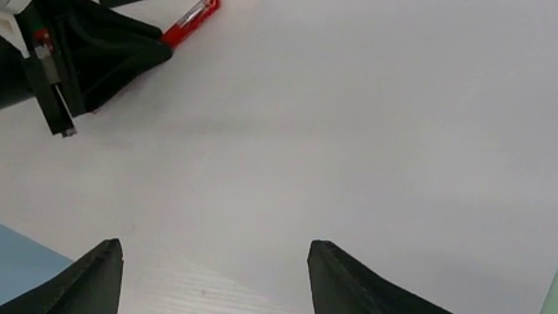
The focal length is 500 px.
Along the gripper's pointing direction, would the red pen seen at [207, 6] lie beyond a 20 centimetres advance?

Yes

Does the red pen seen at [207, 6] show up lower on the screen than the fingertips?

No

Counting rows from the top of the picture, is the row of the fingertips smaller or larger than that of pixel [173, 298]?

Smaller

